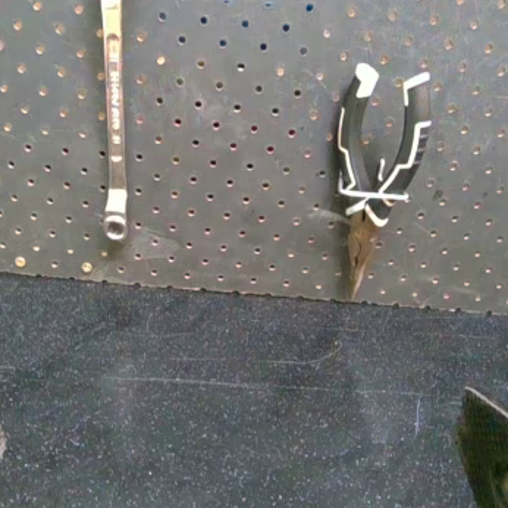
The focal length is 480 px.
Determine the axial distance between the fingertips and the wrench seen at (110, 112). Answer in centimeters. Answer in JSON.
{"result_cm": 24.2}

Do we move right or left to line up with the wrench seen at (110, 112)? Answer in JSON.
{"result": "left"}

